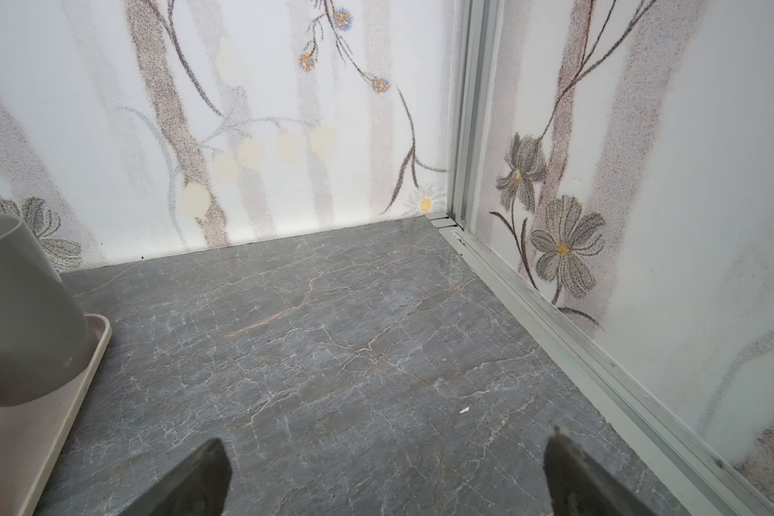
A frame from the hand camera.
Q: With respect to the gripper, is the grey mug at 1,321 located on the left or on the right? Tell me briefly.
A: I'm going with left.
Q: Along the approach direction, how far must the gripper still advance to reach the grey mug at 1,321? A rough figure will do. Tell me briefly.
A: 12 cm or so.
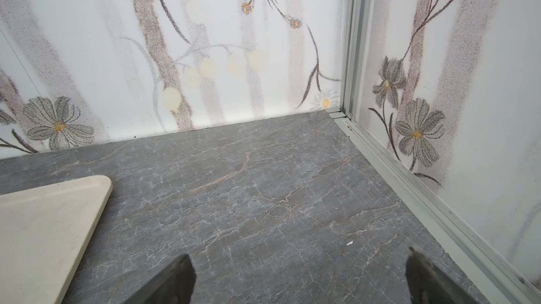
Q: With respect to the gripper, is the beige tray at 41,221 located on the left or on the right? Tell me briefly.
A: I'm going with left.
Q: Along the approach direction, how far must the gripper still advance to reach the beige tray at 41,221? A rough figure will do. Tell me briefly.
A: 13 cm or so.
